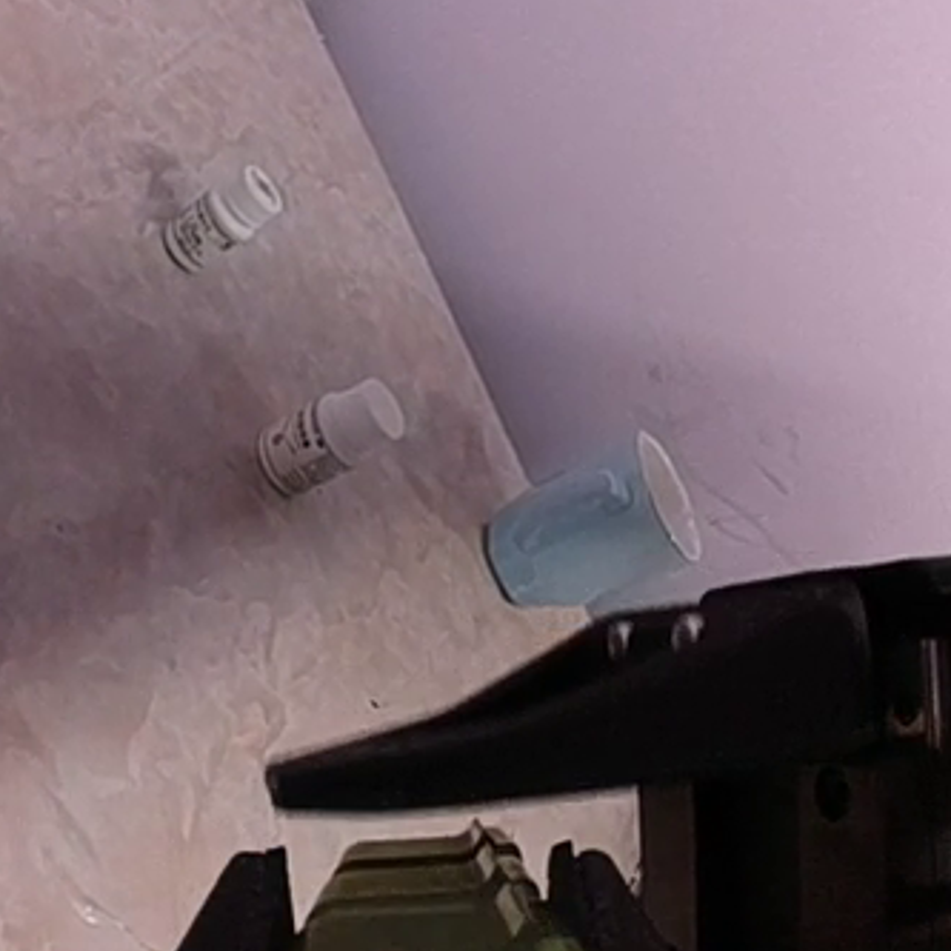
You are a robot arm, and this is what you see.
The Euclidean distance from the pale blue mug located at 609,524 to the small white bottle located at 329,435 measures 8 in.
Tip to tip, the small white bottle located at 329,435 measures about 3 in.
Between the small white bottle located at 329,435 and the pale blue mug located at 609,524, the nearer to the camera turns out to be the small white bottle.
